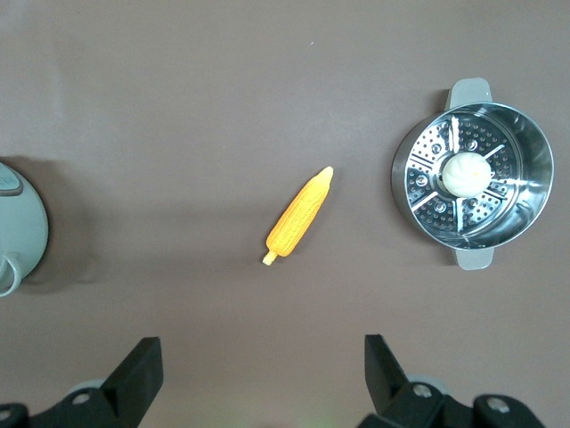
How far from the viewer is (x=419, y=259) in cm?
65.3

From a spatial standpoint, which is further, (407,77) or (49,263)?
(49,263)

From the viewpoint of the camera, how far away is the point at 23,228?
1.886 feet

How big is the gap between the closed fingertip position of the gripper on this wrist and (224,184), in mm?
500

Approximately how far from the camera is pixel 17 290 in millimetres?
678

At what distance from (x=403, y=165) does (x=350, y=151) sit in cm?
10.2

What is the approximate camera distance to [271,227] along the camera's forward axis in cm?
64.9

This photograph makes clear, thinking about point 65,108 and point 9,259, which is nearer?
point 9,259

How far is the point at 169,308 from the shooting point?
0.677m

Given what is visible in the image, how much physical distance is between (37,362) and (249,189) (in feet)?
1.862

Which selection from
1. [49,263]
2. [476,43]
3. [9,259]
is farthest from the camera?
[49,263]

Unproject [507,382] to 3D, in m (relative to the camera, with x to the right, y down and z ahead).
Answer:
(0.442, 0.335, 0.686)

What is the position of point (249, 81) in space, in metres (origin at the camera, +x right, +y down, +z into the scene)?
(-0.066, -0.237, 0.608)

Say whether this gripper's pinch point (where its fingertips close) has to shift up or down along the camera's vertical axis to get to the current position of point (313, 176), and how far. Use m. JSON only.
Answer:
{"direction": "up", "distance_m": 0.132}

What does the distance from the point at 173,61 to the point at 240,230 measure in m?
0.325

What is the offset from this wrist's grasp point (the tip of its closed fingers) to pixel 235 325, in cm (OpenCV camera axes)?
(-9.1, 15.7, 51.6)

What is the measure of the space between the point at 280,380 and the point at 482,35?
29.11 inches

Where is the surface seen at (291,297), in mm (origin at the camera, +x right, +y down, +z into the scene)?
(9, 159, 669)

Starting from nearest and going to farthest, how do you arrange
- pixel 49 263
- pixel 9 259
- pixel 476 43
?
pixel 9 259
pixel 476 43
pixel 49 263

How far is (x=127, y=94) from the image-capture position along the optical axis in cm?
61.5

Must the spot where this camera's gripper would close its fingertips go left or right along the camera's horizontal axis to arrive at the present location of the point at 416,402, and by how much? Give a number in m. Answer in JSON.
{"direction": "right", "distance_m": 0.048}

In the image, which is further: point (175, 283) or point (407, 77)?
point (175, 283)

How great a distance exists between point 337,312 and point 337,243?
0.137 meters

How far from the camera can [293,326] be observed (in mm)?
678

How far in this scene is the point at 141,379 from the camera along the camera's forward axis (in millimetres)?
127

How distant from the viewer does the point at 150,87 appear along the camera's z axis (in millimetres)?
613

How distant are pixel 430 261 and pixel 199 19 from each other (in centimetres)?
60.6
